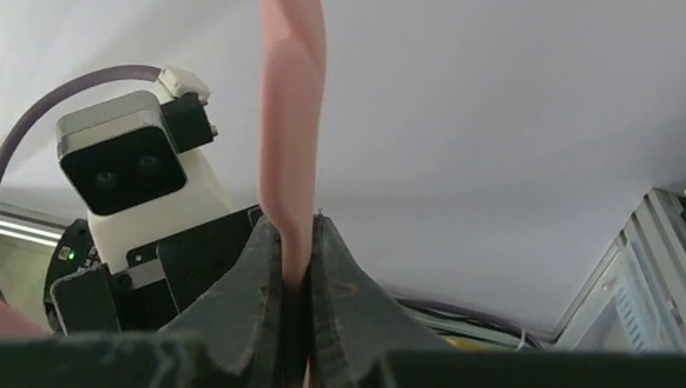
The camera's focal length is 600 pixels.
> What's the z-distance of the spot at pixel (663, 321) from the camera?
646 mm
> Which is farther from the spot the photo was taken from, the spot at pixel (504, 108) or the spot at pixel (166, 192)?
the spot at pixel (504, 108)
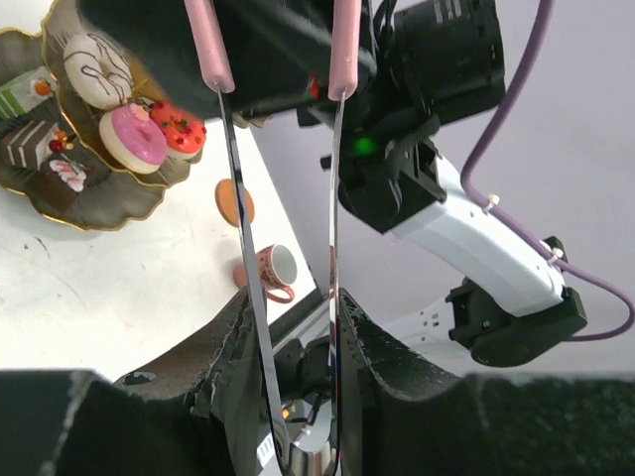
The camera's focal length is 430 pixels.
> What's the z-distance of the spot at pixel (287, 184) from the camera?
881 mm
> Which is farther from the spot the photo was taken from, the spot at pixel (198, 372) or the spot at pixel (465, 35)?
the spot at pixel (465, 35)
